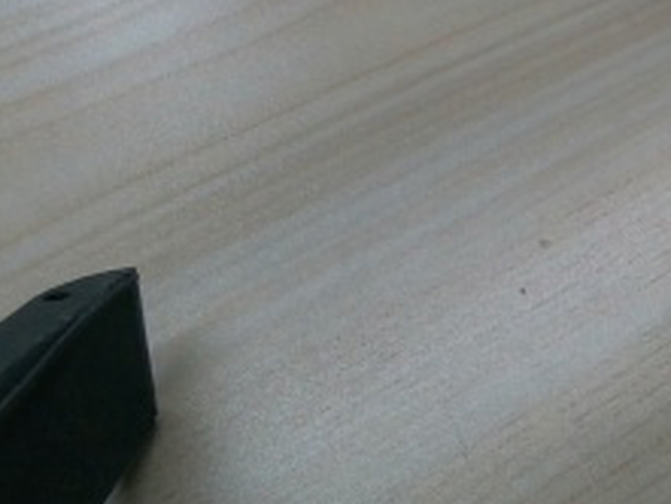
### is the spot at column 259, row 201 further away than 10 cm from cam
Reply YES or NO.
YES

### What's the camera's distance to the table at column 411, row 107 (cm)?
14.9 cm

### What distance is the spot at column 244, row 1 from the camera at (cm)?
16.9 cm

